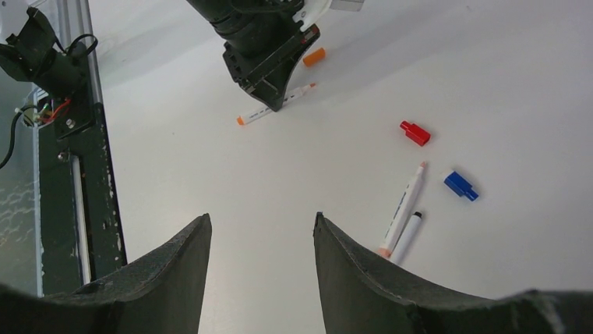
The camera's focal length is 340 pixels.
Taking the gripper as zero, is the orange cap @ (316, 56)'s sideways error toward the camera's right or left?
right
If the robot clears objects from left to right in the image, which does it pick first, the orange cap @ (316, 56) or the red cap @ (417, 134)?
the orange cap
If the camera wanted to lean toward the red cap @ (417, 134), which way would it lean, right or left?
right
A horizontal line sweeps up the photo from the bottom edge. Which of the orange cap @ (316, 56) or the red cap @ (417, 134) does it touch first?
the red cap
